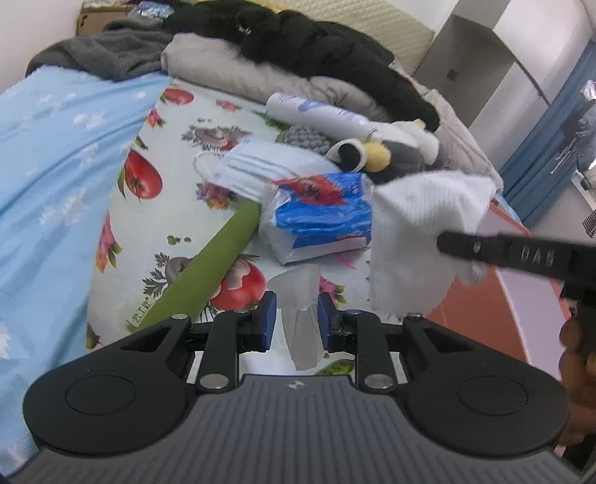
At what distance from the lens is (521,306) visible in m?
0.434

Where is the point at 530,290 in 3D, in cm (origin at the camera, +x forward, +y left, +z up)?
(42.3, -48.9, -11.9)

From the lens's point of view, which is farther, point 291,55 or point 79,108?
point 291,55

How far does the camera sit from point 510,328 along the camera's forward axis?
0.691ft

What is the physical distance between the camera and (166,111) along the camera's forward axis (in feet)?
1.339

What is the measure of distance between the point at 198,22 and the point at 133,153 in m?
0.636

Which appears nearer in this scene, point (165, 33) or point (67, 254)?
point (67, 254)

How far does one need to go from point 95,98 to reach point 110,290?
422 mm

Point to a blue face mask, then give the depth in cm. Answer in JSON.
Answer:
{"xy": [261, 168], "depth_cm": 34.0}

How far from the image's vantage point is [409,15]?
141.7 centimetres

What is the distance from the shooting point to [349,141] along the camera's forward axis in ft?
1.252

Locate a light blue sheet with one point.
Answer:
(48,179)

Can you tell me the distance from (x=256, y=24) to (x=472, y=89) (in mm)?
1984

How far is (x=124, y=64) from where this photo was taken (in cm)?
44.1

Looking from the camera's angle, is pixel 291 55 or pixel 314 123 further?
pixel 291 55

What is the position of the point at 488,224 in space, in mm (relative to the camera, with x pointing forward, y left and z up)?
(458, -376, 18)

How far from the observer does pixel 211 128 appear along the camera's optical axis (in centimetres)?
43.7

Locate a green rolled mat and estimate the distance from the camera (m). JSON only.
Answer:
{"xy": [209, 276], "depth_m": 0.244}

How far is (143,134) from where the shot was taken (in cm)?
32.6

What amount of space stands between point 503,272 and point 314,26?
2.581 ft
